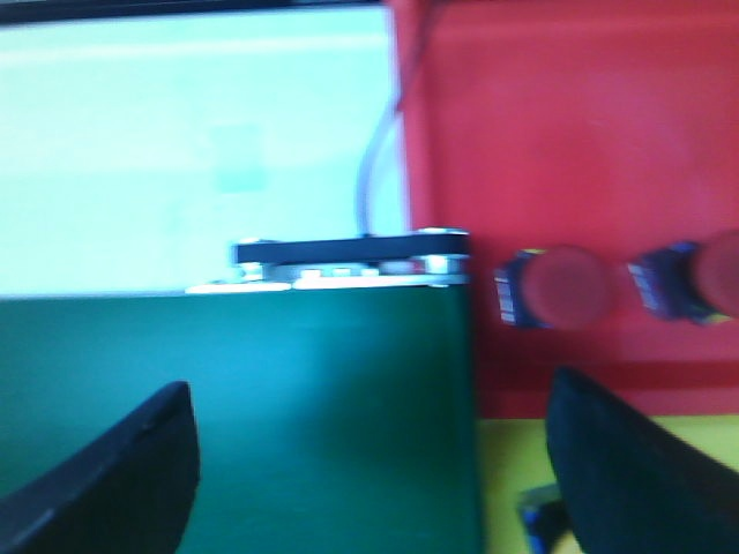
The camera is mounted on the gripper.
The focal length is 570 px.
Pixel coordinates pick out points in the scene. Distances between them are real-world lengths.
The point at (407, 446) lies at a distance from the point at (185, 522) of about 15.9 centimeters.
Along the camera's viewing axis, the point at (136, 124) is 33.9 centimeters out.
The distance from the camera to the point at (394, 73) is 33.8 centimeters.
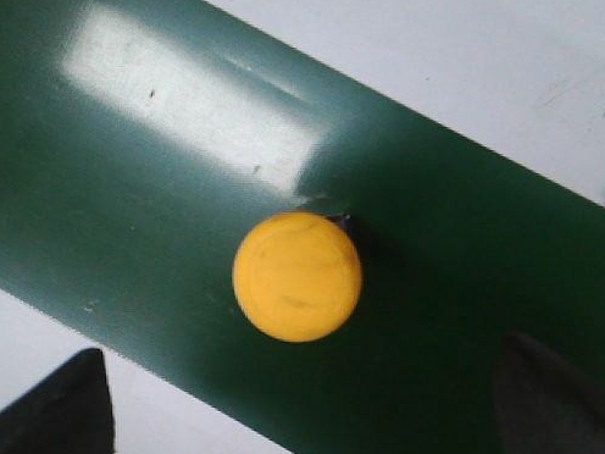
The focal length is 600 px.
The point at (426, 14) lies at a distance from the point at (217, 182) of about 14.3 centimeters.
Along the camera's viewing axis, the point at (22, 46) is 24.9 centimeters out.
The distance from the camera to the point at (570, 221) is 23.7 centimeters.
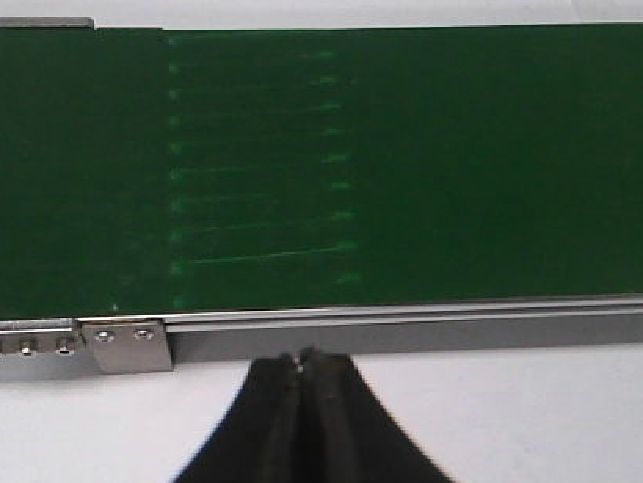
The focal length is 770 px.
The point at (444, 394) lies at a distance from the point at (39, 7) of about 32.2 centimeters.
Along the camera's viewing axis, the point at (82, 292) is 31.2 centimeters out.
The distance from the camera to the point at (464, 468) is 36.8 centimeters.
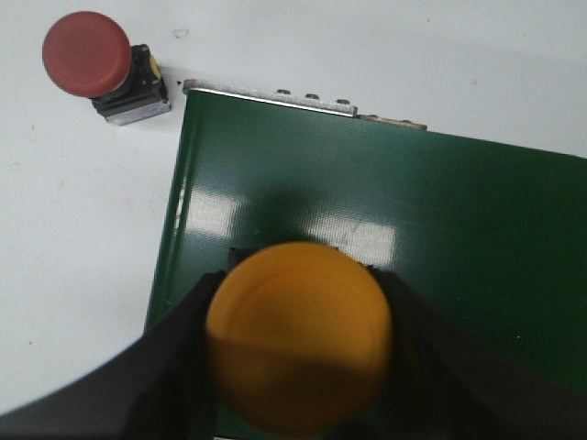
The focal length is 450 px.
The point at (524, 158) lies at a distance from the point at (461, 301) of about 7.1 centimeters.
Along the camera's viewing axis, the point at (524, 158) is 20.5 centimeters out.
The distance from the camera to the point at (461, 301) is 20.3 centimeters.
